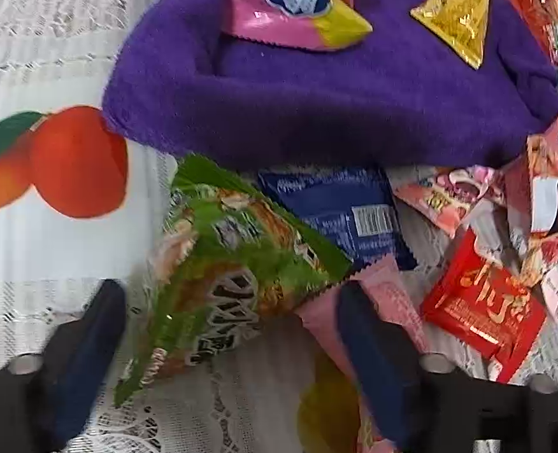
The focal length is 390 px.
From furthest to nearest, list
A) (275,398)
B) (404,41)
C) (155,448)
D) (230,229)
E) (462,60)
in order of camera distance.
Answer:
(462,60) > (404,41) > (275,398) > (155,448) > (230,229)

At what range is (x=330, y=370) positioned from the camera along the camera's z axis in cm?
14.4

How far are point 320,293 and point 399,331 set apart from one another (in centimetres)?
4.3

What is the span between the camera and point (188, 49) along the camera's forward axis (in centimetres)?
13.3

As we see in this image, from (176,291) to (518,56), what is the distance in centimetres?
36.4

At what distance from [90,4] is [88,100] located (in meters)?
0.076

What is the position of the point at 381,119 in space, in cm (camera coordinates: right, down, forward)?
(4.5, -4.5, 16.0)

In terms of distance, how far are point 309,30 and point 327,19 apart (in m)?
0.011

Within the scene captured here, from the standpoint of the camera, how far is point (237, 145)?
0.150m

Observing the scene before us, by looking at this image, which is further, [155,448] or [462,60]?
[462,60]

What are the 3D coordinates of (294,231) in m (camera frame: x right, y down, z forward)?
(0.005, 0.002, 0.127)

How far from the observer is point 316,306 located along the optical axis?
131 millimetres

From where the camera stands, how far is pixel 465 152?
19.6 cm

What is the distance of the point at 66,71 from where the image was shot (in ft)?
0.502

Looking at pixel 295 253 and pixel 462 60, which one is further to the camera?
pixel 462 60

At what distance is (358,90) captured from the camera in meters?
0.206

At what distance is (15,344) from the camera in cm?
10.6

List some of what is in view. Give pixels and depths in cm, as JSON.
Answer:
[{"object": "green snack bag", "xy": [232, 273], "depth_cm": 9.2}]
